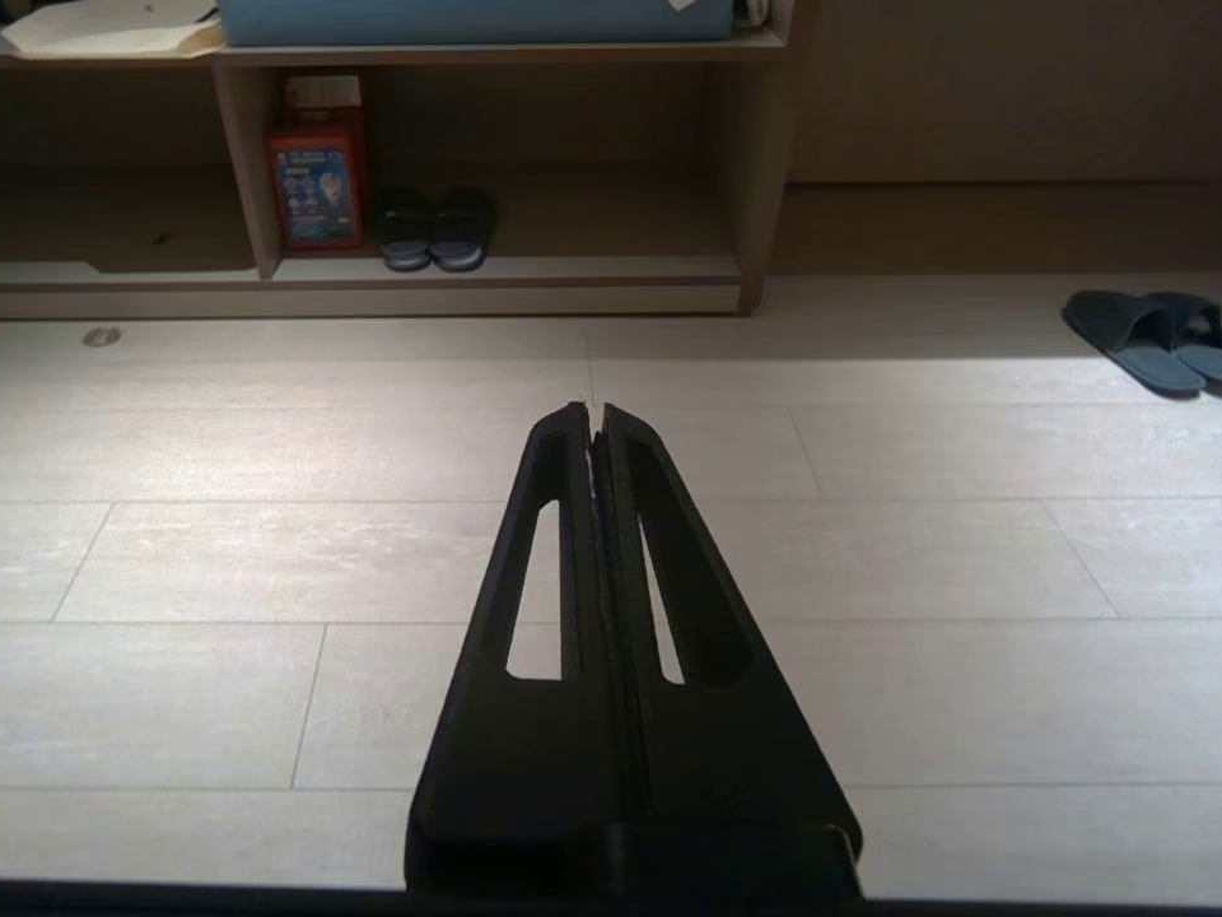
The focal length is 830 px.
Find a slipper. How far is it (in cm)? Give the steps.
Location: (1124, 322)
Opposite edges: (1084, 290), (1205, 382)
Size in the image = √((1205 − 1084)² + (382 − 290)²) = 152 px
Actual size ≈ 23.5 cm
Depth = focal length × actual size / size in the image = 830 × 23.5 / 152 = 128.3 cm
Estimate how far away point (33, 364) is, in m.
1.319
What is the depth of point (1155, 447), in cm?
115.2
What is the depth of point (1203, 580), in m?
0.973
